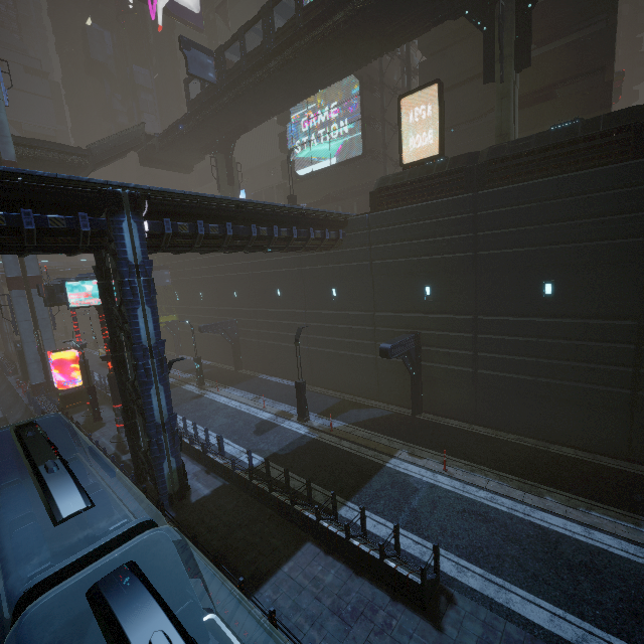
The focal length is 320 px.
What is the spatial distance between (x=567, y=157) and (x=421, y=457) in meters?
14.3

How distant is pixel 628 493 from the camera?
11719 mm

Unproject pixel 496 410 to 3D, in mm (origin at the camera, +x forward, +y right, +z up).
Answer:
(16609, 9005, -4542)

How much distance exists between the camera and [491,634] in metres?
7.68

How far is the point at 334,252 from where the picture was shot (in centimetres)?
2138

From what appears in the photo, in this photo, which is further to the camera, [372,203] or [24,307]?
[24,307]

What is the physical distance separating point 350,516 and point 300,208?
46.4 feet

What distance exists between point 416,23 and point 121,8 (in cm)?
7379

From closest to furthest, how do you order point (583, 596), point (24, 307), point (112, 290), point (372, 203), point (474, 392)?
point (583, 596) < point (112, 290) < point (474, 392) < point (372, 203) < point (24, 307)

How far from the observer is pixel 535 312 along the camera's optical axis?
14766 millimetres

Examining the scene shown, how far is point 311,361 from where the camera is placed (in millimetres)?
24906

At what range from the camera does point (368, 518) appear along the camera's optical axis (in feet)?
37.7

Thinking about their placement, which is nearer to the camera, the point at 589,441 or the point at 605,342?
the point at 605,342

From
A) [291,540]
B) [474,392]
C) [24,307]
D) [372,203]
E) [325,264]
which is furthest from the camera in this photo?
[24,307]

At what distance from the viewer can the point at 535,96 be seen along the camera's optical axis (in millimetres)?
22562

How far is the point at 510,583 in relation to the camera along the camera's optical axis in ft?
29.0

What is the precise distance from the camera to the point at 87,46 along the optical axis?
63.8 m

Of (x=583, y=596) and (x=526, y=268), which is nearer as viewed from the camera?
(x=583, y=596)

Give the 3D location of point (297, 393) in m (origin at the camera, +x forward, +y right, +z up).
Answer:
(19.00, -1.45, -4.25)

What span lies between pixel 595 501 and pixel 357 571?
8931 mm

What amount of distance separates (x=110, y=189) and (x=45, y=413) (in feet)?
57.7

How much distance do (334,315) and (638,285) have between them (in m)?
15.1

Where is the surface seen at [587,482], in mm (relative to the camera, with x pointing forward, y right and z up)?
(12430, 10235, -6195)
